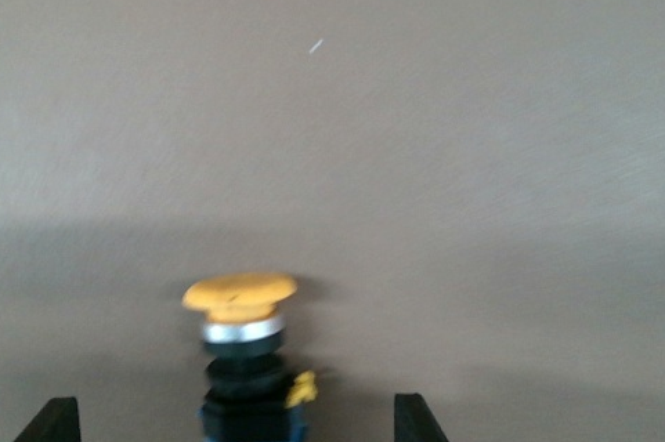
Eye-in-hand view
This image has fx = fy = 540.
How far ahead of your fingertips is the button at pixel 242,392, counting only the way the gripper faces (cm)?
2.2 centimeters
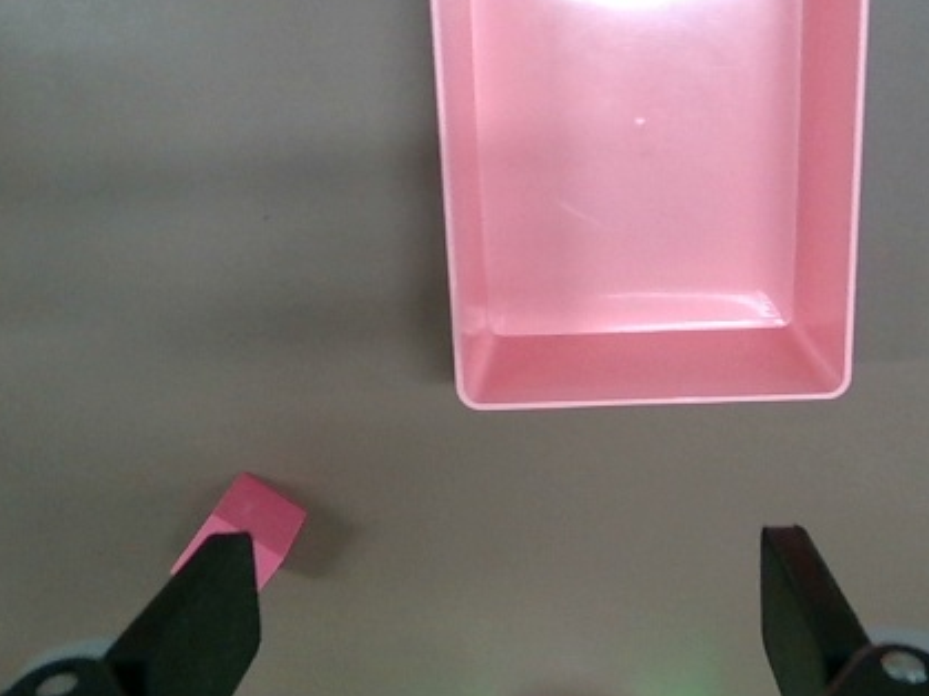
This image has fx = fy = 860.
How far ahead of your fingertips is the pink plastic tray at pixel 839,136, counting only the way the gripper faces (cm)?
36.0 centimeters
